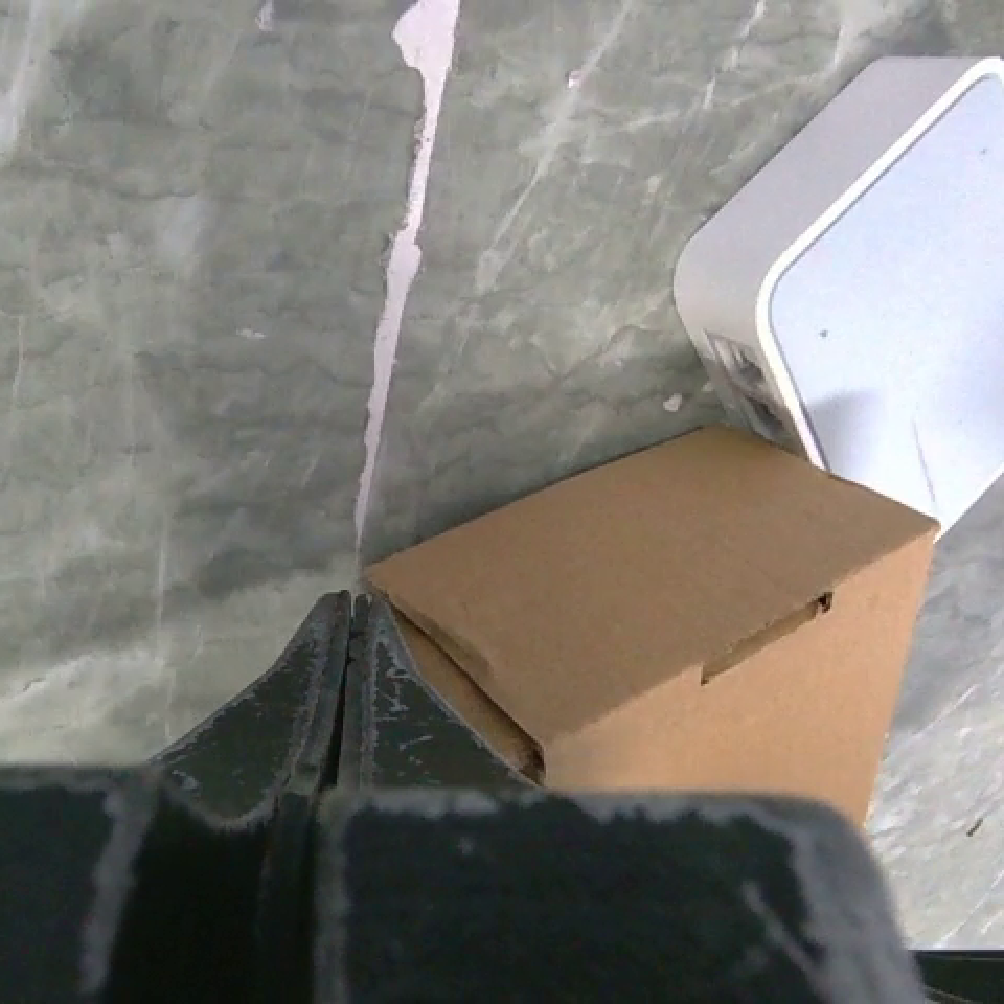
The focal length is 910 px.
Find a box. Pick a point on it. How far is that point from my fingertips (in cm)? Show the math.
Where the fingertips would meet: pixel (358, 614), depth ≈ 14.9 cm
Box: pixel (659, 622), depth ≈ 14.1 cm
Forward = object depth − fingertip depth = 14.1 − 14.9 = -0.8 cm
Right of the fingertips ≈ 4.8 cm
Down from the fingertips ≈ 0.0 cm
Total distance = √(forward² + right² + down²) = √((-0.8)² + 4.8² + 0.0²) = 4.9 cm
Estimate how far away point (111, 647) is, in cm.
15.3
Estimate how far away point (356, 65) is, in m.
0.132
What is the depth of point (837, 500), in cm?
16.4
